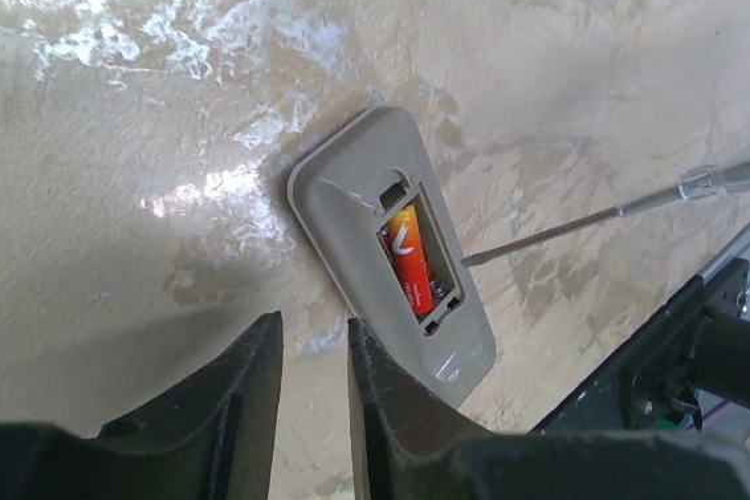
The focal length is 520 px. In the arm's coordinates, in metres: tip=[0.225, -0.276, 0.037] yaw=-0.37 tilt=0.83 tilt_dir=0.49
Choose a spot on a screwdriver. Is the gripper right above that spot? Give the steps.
Screwdriver: at (702, 182)
Going straight down, the gripper lands at: (268, 300)
Offset right in the picture: about 0.068 m
Offset up in the picture: about 0.045 m
Picture right, in the arm's axes = (cos(yaw), sin(yaw)) = (cos(-0.37), sin(-0.37)) = (0.932, -0.362)
Picture up, in the arm's axes = (-sin(yaw), cos(yaw)) = (0.362, 0.932)
Move = offset right * picture right + offset up * picture up = 0.068 * (0.932, -0.362) + 0.045 * (0.362, 0.932) = (0.080, 0.017) m
Target = tip + move = (0.225, -0.276) + (0.080, 0.017) = (0.305, -0.259) m
Length of the move = sqrt(0.080^2 + 0.017^2) = 0.082 m
Lined up (within 0.02 m)? 0.082 >= 0.02, so no
